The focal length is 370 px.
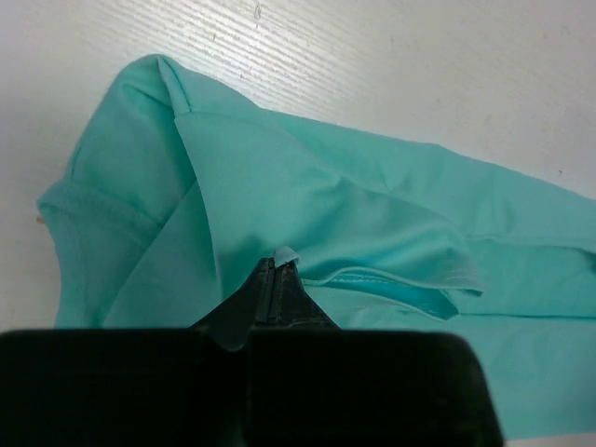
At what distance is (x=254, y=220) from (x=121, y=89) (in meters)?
0.089

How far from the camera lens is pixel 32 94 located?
16.7 centimetres

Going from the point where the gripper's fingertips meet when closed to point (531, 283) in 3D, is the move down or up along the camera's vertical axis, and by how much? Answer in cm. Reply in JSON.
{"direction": "down", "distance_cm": 3.1}

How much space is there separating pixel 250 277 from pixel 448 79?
191 mm

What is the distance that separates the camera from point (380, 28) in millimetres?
205

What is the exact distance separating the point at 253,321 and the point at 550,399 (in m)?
0.420

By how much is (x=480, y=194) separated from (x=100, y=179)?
24.3 cm

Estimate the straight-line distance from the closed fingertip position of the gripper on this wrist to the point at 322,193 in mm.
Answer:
71

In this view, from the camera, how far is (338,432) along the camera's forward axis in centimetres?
2.9

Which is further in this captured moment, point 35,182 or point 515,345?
point 515,345

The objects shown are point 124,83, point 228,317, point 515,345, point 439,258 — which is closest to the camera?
point 228,317

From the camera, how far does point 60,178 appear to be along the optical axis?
18.1cm

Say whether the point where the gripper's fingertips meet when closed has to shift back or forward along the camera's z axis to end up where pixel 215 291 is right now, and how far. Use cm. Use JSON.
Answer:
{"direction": "forward", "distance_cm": 4.9}

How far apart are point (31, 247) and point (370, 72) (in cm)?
20.8

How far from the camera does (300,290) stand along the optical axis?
10.6cm

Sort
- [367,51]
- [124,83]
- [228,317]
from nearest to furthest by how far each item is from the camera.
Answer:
1. [228,317]
2. [124,83]
3. [367,51]

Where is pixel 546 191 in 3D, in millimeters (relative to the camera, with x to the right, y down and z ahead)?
(198, -28, 280)

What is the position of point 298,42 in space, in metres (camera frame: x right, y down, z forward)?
(0.004, -0.099, 0.195)

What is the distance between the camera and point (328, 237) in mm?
203

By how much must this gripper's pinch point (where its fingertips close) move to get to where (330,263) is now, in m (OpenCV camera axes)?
(0.027, 0.003, 0.052)

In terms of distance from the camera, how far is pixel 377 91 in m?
0.217

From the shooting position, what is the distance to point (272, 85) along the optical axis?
198mm

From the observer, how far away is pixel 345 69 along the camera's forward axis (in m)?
0.207

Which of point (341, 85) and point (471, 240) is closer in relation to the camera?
point (341, 85)

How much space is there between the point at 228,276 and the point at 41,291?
4.10 inches

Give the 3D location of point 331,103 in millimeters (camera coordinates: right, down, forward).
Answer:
(23, -71, 211)

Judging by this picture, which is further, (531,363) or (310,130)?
(531,363)
